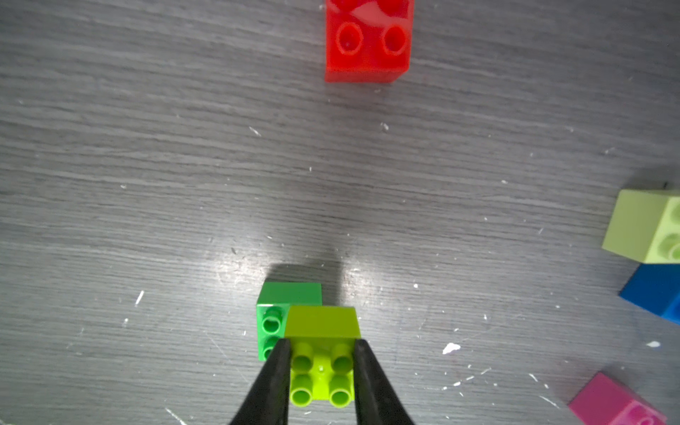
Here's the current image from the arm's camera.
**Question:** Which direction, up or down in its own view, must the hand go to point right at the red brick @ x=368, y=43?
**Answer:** up

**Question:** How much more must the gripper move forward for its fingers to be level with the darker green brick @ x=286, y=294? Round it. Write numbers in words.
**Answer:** one inch

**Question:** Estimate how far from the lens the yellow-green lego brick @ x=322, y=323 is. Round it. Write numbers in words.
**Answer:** four inches

